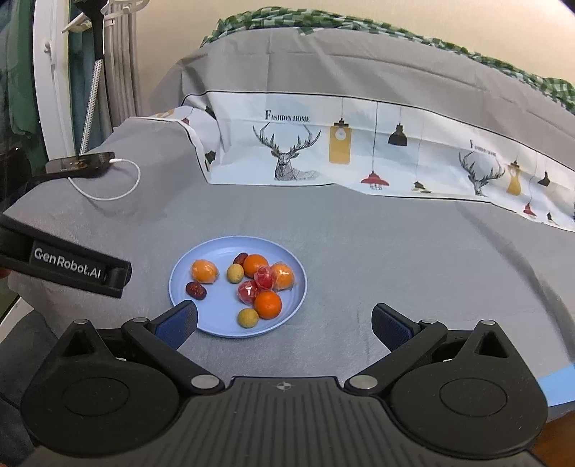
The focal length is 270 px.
The front-to-back separation from the spot at [389, 423] back to the spot at [482, 186] is 623 mm.
The front-to-back separation from the spot at [191, 261] back to the spot at [353, 115] is 259 mm.
The front-to-back separation from the spot at [147, 295] back to the spot at [316, 166] is 374 mm.
The segment joining the spot at [353, 115] and the spot at [482, 186] has a length of 464 mm.
Along the camera's viewing axis, the spot at [308, 13] is 613 mm out.
The distance of the spot at [308, 13] from the spot at [316, 166] is about 514 mm.
The spot at [389, 423] lies at a distance from the spot at [147, 295] of about 363 mm.
